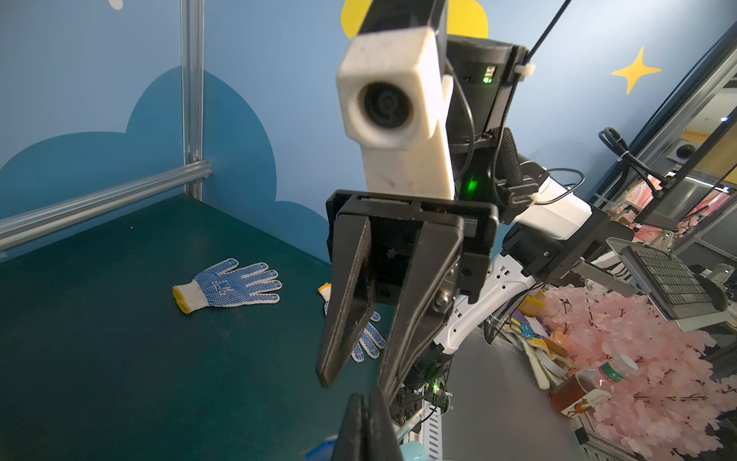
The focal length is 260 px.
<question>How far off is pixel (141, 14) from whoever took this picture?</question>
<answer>From the lens, pixel (141, 14) is about 505 millimeters away.</answer>
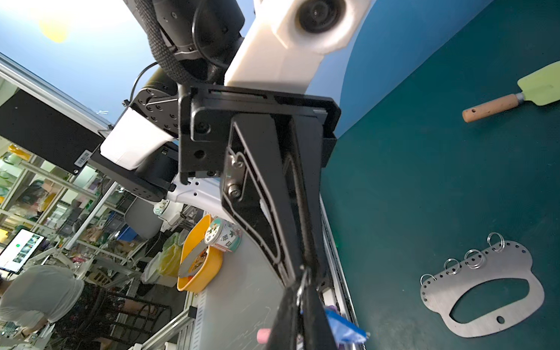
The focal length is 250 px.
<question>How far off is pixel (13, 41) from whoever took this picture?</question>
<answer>From the lens, pixel (13, 41) is about 587 millimeters away.</answer>
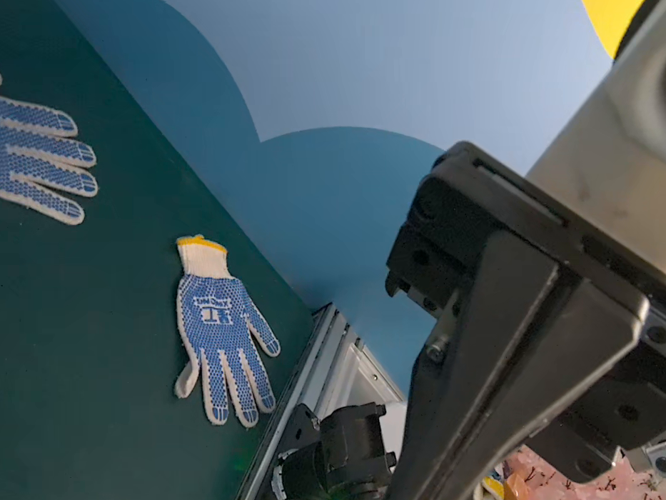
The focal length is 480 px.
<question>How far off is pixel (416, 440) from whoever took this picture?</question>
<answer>From the lens, pixel (416, 440) is about 112 millimeters away.</answer>
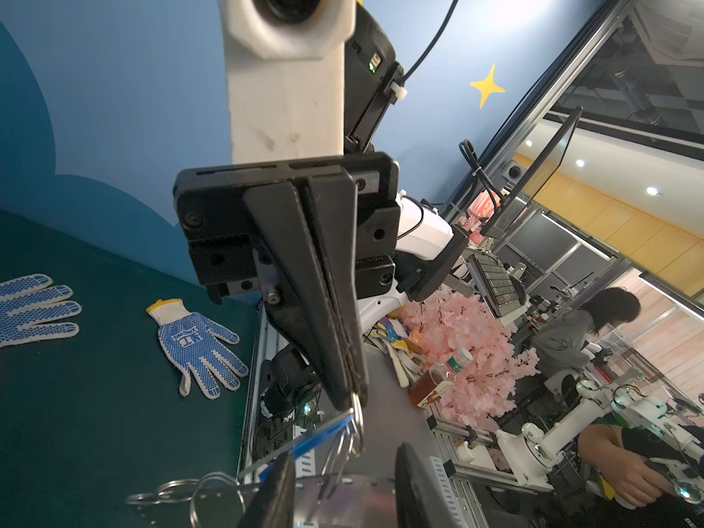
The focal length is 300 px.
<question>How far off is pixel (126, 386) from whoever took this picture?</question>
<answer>From the lens, pixel (126, 386) is about 429 millimeters away.</answer>
